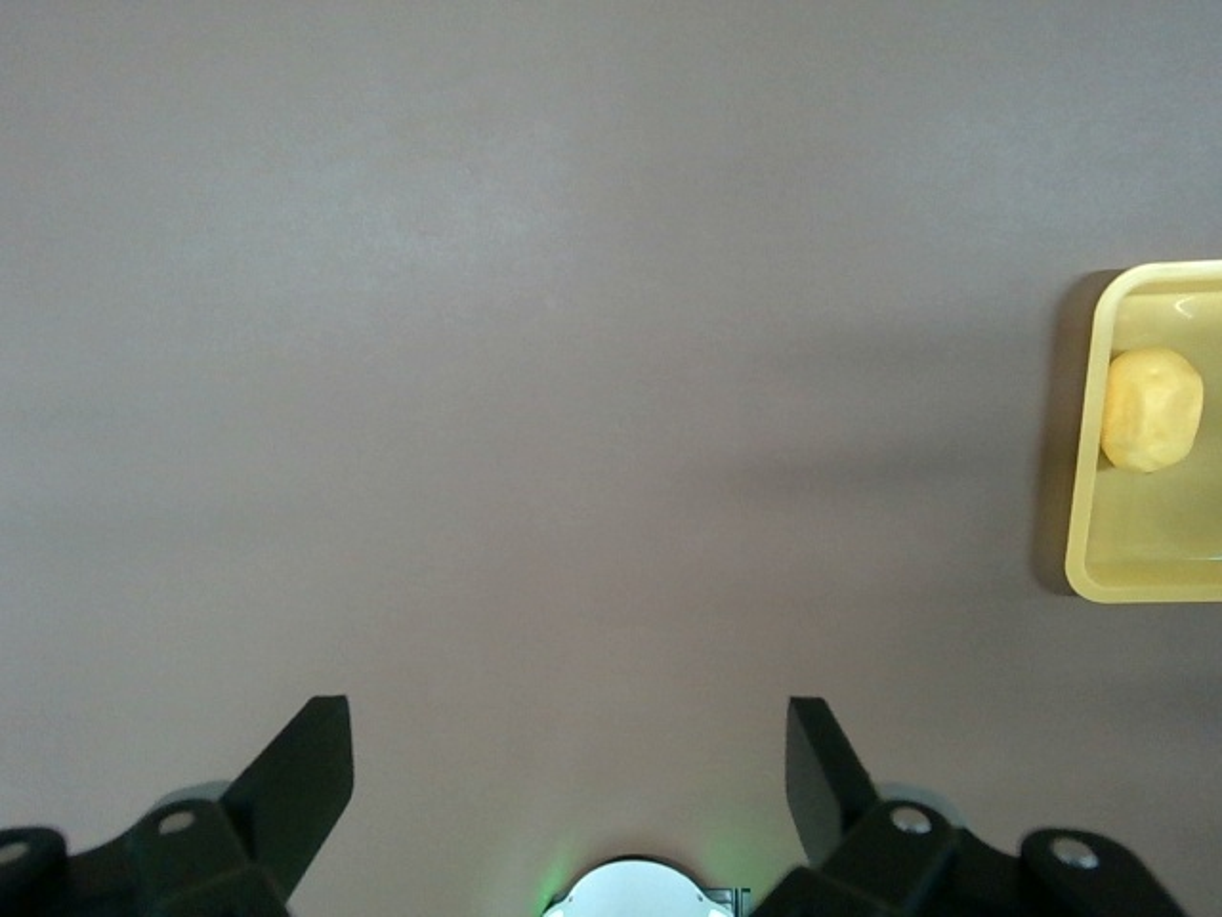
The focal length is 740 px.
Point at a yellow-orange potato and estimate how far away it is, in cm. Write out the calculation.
Position in the image: (1150, 405)
Edge pixels: (1144, 473), (1160, 348)
Apparent size = sqrt((1160 - 1144)^2 + (473 - 348)^2) = 126 px
Actual size: about 8.9 cm
Distance from the camera = focal length * actual size / apparent size = 740 * 8.9 / 126 = 52.3 cm
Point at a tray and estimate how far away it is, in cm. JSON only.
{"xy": [1146, 556], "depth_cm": 58.5}
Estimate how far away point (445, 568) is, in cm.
63.3
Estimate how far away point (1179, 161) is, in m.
0.514
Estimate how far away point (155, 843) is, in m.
0.101
